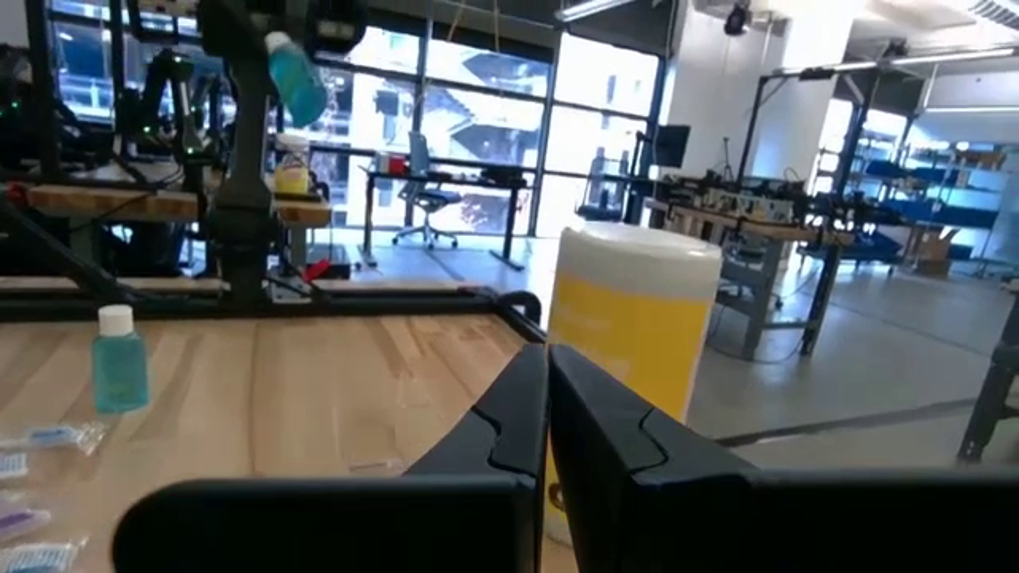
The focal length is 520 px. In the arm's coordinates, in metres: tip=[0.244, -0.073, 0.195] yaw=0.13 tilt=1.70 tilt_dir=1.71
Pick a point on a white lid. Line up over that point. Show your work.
White lid: pixel (642, 255)
Going straight down, the gripper lands: below the picture
Error right in the picture: about 0.069 m
Error up in the picture: about 0.200 m
Picture right, in the arm's axes = (cos(yaw), sin(yaw)) = (cos(0.13), sin(0.13)) = (0.992, 0.130)
Picture up, in the arm's axes = (-sin(yaw), cos(yaw)) = (-0.130, 0.992)
Move = error right * picture right + error up * picture up = 0.069 * (0.992, 0.130) + 0.200 * (-0.130, 0.992) = (0.042, 0.207) m
New position = tip + move = (0.244, -0.073) + (0.042, 0.207) = (0.286, 0.134) m
Distance to move = sqrt(0.042^2 + 0.207^2) = 0.211 m
Lined up before the move (within 0.02 m)? 0.211 >= 0.02, so no
